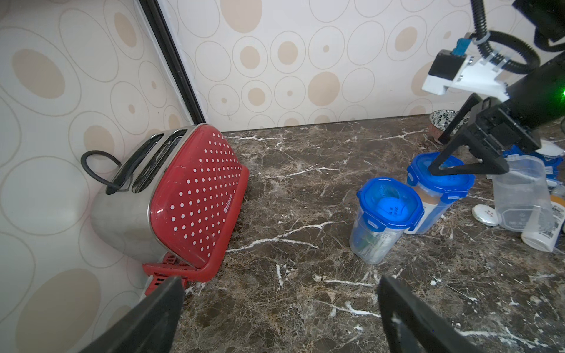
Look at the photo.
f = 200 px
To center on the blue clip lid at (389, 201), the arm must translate right.
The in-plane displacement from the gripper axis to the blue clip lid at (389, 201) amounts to 162 millimeters to the right and 74 millimeters down.
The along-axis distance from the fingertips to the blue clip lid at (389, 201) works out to 182 millimeters.
